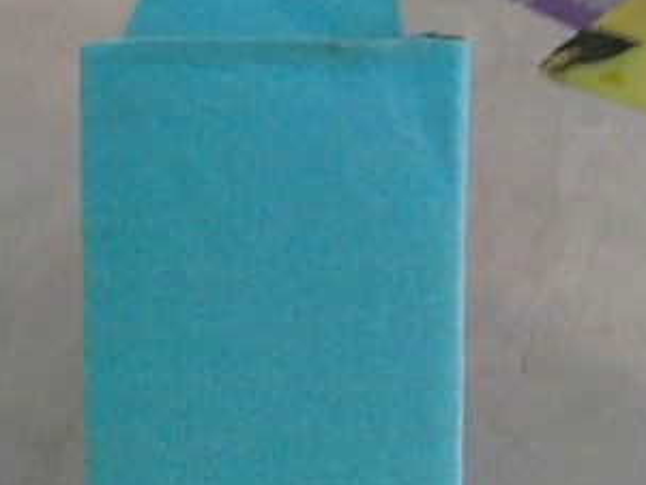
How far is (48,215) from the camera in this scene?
1.174 ft

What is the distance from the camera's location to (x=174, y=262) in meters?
0.064

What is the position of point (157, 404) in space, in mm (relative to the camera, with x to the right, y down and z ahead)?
(-13, 13, 64)

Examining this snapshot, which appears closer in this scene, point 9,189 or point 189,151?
point 189,151

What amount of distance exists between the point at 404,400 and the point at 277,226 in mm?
17

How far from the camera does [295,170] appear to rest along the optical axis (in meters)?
0.065

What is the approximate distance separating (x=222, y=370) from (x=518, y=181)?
40.1 centimetres

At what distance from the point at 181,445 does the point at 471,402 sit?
280 millimetres

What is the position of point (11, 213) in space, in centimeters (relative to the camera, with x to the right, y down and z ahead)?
(-13.3, -1.2, 35.4)

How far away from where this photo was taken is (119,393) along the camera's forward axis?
0.209ft

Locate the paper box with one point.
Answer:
(269, 370)

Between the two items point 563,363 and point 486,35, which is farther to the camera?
point 486,35

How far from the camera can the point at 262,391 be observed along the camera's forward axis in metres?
0.065

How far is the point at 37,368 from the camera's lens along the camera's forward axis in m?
0.299

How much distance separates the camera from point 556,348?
0.362m

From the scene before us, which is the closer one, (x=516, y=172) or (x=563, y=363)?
(x=563, y=363)

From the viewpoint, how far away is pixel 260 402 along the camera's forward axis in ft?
0.212
